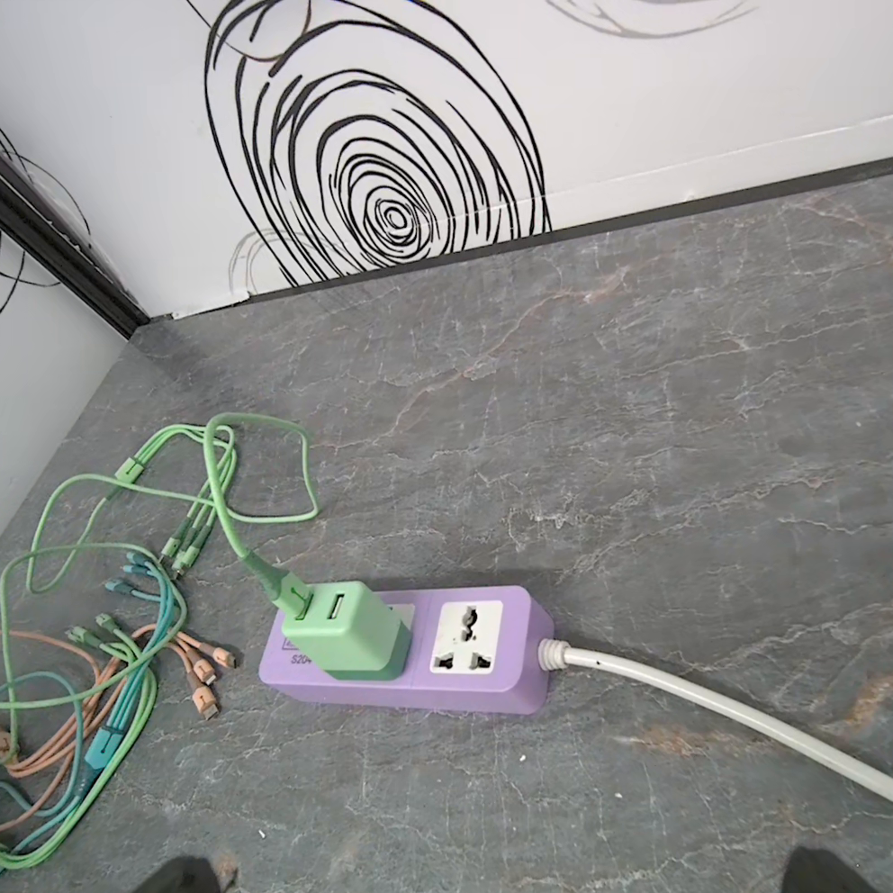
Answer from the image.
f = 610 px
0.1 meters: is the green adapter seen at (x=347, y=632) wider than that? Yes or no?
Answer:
no
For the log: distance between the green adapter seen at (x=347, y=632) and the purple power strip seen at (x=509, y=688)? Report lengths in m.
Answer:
approx. 0.074 meters
